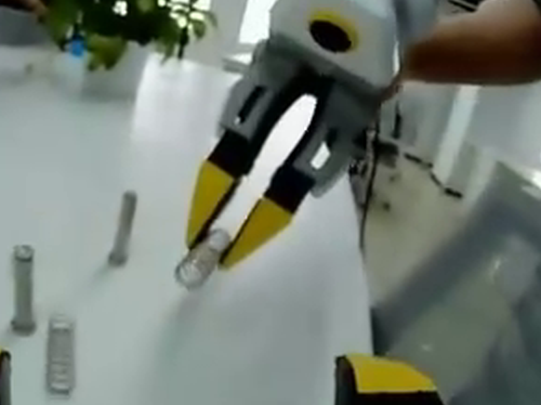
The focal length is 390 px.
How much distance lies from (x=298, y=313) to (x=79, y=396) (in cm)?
18.2

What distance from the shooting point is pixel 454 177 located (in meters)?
4.500

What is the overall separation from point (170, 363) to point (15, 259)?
10.9 cm

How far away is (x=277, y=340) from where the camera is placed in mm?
271

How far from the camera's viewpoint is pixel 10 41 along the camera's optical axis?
106.0 cm

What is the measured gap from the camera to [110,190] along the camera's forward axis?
39.0 cm

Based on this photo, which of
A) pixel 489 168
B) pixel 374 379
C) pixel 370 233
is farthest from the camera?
pixel 489 168

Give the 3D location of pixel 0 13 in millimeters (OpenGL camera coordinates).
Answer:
(-889, 648, -992)

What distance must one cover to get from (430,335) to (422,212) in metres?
3.504

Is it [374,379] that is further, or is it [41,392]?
[41,392]

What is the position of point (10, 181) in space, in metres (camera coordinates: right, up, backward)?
(-0.258, 0.019, -0.331)

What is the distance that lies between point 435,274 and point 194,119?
58.5cm

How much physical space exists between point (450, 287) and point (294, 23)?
0.807 feet

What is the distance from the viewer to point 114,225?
331mm

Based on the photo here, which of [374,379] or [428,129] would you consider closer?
[374,379]

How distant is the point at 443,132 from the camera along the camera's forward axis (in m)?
4.835

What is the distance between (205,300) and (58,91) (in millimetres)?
627

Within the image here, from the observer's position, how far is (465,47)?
28.6 cm

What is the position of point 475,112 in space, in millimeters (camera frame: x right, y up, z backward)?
(2661, 1054, -4441)

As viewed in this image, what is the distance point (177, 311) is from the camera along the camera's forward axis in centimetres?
26.3

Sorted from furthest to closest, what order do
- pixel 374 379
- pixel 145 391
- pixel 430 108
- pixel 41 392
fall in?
pixel 430 108 > pixel 145 391 > pixel 41 392 > pixel 374 379

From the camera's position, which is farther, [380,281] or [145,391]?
[380,281]

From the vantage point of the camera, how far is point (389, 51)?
178 millimetres
